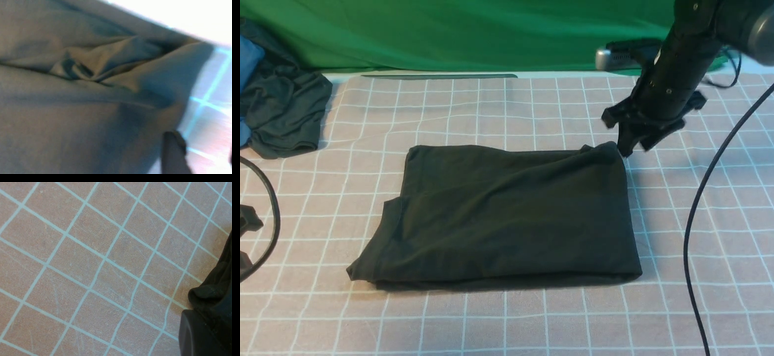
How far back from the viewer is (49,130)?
0.20 meters

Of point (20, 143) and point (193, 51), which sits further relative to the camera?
point (20, 143)

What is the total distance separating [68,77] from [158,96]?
78 millimetres

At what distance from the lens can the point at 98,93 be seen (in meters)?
0.19

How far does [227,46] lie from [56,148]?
0.561 feet

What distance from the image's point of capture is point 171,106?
0.18 metres

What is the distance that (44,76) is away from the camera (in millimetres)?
195

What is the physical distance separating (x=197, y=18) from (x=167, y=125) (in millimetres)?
88

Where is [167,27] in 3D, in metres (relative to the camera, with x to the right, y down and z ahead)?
(0.041, -0.047, 0.174)

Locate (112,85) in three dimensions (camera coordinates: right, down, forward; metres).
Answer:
(-0.003, -0.002, 0.184)

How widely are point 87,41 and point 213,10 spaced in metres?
0.10

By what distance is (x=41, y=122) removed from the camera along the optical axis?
206mm

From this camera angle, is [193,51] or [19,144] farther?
[19,144]

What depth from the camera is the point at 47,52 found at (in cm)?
19.5

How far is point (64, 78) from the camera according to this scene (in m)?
0.19

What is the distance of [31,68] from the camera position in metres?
0.20

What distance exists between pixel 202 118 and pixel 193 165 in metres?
0.04

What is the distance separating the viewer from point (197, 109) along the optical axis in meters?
0.18

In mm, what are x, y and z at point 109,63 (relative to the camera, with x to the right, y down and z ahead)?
(-5, -19, 182)

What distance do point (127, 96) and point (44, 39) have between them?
87mm
